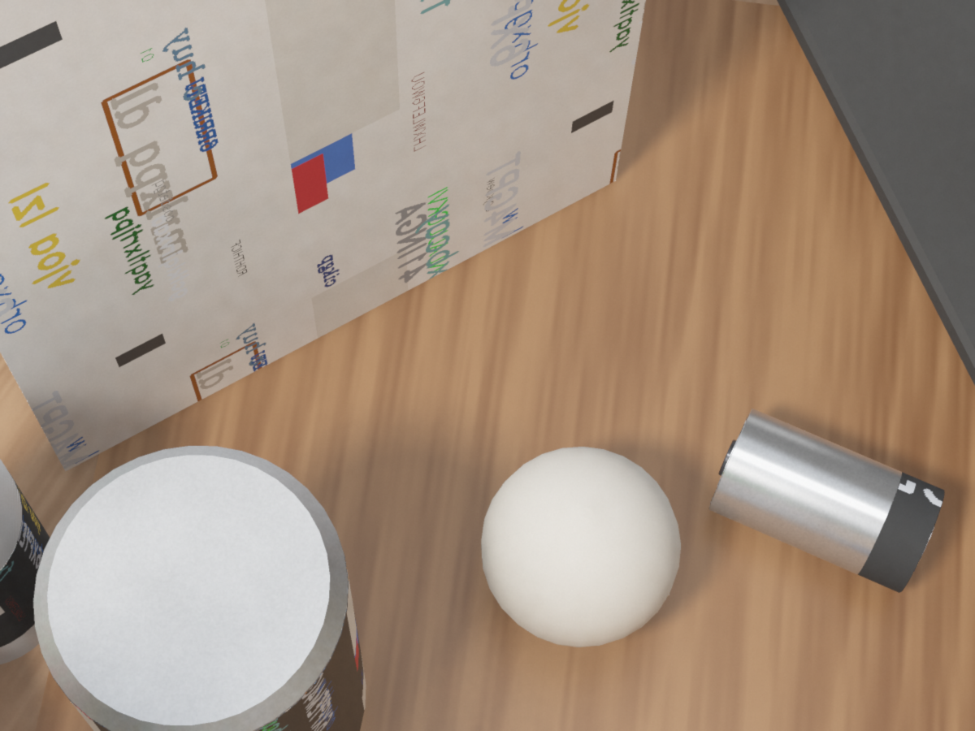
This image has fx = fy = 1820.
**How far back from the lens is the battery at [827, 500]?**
approximately 52.1 centimeters

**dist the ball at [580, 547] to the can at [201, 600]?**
approximately 11.3 centimeters

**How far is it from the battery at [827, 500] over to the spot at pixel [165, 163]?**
approximately 21.2 centimeters

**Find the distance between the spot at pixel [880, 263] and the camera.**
approximately 58.8 centimeters

